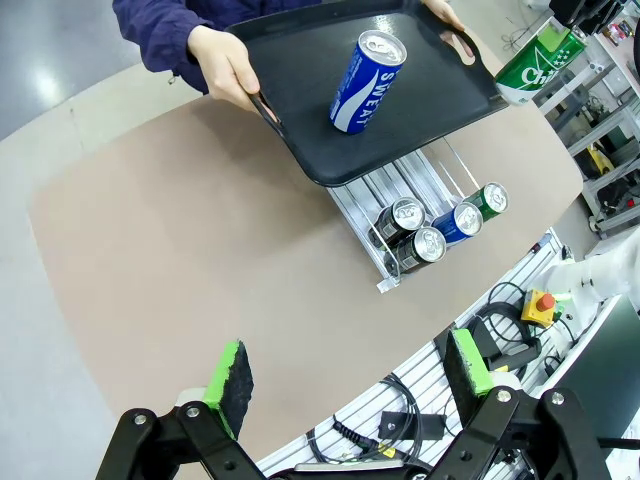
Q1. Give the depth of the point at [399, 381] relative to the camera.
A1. 68.8 cm.

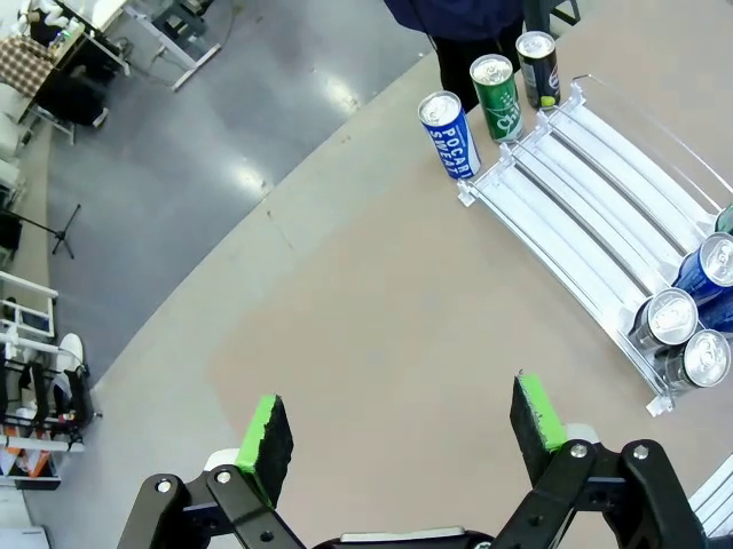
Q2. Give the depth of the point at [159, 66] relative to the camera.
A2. 290.3 cm.

